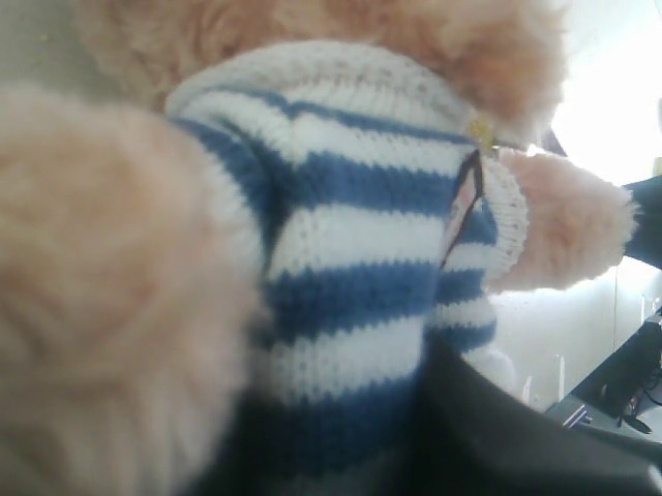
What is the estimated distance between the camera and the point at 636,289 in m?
0.968

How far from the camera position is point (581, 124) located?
2.207 ft

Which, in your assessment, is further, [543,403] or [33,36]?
[543,403]

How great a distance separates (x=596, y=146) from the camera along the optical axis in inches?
28.77

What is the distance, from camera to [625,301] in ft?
2.903

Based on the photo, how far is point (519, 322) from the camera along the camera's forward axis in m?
0.504

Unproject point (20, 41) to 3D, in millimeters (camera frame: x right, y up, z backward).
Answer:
(-95, 56, -158)

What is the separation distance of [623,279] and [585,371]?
25.9 cm

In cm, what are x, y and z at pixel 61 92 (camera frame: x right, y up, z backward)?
(-8.7, 4.3, -16.7)

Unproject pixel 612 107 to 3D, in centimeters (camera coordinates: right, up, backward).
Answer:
(44.7, 18.5, -81.1)

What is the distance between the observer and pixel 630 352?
1132mm

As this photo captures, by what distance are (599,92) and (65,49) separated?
0.755m

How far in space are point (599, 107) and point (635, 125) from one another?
0.921 ft

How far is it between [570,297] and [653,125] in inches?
27.31

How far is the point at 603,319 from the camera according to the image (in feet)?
2.514

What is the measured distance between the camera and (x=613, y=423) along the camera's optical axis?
3.931 ft

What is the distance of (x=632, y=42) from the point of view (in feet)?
3.033

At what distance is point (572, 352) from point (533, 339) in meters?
0.149

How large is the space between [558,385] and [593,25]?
1.593ft
